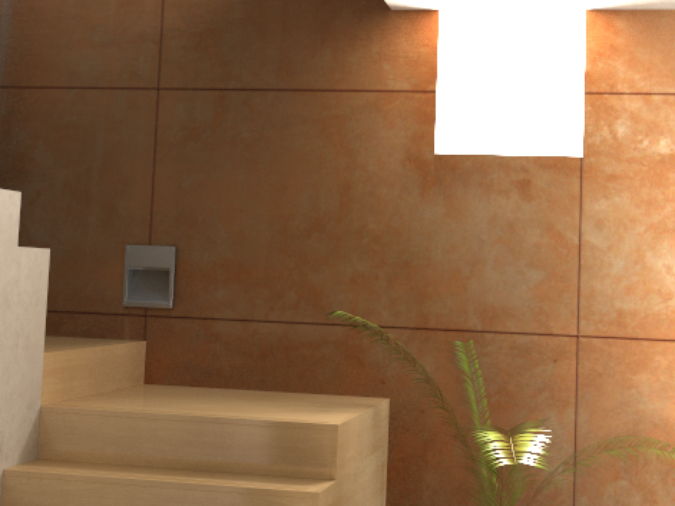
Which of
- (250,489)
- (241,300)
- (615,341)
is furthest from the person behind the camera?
(241,300)

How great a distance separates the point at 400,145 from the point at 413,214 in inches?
11.4

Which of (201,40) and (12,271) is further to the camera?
(201,40)

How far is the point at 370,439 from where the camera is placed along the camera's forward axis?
482cm

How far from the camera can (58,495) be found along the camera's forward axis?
416 centimetres

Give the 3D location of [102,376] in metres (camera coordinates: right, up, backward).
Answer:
(-0.91, -0.47, -4.98)

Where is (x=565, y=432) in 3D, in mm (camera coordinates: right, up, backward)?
(898, -702, -5061)

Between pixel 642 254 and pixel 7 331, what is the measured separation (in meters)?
2.44

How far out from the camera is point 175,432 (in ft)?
14.3

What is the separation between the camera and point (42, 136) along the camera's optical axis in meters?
5.56

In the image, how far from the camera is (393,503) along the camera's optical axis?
17.0 feet

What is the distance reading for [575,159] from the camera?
5.08m

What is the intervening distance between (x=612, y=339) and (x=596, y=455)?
1.49 ft

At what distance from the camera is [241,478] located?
13.8 feet

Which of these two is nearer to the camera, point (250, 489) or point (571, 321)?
point (250, 489)

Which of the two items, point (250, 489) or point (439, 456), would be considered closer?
point (250, 489)

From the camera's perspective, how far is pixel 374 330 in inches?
206

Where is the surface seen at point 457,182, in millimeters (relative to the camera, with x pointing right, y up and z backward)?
(492, 287, -5172)

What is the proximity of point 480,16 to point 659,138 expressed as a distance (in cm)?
92

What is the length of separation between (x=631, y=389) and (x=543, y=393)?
0.34m

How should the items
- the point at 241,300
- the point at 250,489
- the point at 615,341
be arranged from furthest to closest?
1. the point at 241,300
2. the point at 615,341
3. the point at 250,489

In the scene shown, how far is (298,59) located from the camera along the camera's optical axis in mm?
5326

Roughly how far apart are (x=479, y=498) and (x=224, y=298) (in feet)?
4.33
